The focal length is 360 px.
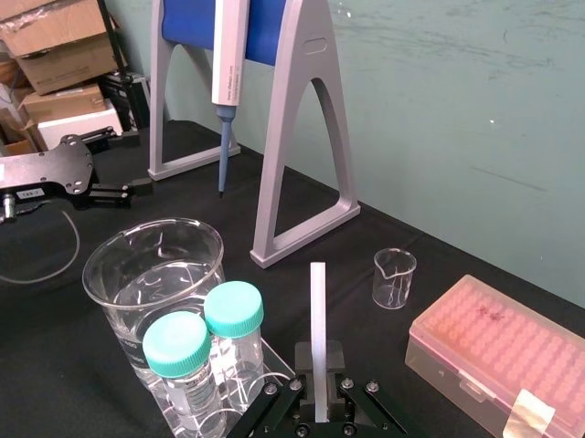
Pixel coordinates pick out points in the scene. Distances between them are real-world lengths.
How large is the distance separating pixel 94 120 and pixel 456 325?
1.66m

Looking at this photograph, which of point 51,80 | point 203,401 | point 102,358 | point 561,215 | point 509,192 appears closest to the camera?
point 203,401

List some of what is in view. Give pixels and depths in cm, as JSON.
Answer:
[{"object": "stirring rod", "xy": [317, 311], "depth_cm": 16.1}]

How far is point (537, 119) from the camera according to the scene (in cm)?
53.6

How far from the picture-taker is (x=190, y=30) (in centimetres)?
43.9

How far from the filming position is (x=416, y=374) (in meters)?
0.30

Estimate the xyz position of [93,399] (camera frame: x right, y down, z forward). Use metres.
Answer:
(-0.165, 0.143, 0.291)

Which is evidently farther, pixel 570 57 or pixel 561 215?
pixel 561 215

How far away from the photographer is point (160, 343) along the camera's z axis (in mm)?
187

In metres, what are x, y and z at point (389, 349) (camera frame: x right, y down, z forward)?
(0.084, 0.112, 0.321)

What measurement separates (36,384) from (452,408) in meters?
0.34

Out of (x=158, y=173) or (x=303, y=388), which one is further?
(x=158, y=173)

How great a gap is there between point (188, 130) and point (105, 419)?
0.61m

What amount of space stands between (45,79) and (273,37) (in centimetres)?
160.3

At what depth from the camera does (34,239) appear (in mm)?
471

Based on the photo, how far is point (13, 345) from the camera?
33.7 centimetres

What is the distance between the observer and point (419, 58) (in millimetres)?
633

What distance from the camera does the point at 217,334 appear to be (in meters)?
0.20
